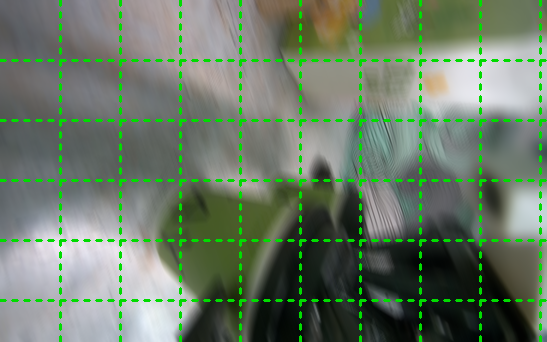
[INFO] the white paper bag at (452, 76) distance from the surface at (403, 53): 0.061m
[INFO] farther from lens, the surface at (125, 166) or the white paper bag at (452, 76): the white paper bag at (452, 76)
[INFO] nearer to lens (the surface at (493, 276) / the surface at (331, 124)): the surface at (493, 276)
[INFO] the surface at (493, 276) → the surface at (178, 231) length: 0.197m
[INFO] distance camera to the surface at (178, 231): 0.122m
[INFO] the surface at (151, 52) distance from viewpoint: 0.123m
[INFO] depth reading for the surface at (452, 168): 0.656m
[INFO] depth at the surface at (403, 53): 0.195m
